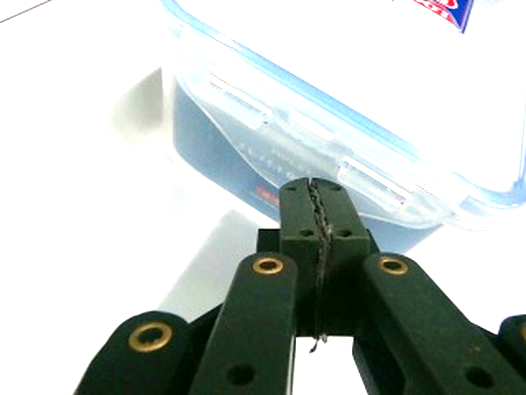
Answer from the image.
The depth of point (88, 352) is 0.107 m.
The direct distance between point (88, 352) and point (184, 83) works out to 0.085 m.
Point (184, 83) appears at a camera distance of 0.105 m.
